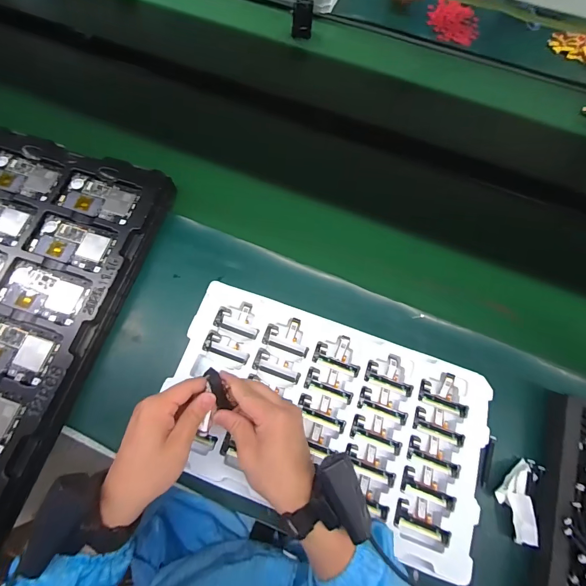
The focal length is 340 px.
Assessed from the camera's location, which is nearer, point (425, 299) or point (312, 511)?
point (312, 511)

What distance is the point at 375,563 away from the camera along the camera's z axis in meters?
0.353

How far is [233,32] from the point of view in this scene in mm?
792

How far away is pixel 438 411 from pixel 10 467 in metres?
0.552

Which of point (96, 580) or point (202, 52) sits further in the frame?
point (202, 52)

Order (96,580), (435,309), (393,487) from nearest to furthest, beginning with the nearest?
(96,580) → (393,487) → (435,309)

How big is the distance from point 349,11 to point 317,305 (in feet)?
2.529

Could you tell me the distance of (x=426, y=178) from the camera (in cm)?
61.1

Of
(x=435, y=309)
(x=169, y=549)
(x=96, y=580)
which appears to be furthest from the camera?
(x=435, y=309)

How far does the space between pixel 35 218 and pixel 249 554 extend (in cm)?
55.7

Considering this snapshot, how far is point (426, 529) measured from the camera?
1.493 feet

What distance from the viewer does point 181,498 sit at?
0.598m

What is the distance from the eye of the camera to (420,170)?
2.034 ft

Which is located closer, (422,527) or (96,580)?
(96,580)

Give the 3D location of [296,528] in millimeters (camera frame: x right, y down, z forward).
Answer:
(3, 223, 347)

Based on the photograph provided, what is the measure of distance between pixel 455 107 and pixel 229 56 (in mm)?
579

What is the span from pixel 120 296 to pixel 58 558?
31.0 centimetres

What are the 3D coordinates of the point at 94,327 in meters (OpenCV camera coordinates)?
(-0.283, 0.047, 0.478)

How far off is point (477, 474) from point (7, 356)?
64.0 centimetres

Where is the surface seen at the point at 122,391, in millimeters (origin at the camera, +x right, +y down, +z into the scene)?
(-242, 136, 486)

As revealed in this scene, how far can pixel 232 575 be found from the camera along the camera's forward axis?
0.385 meters

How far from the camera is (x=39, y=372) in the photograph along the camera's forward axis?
452 mm

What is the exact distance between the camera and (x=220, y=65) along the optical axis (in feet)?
2.875
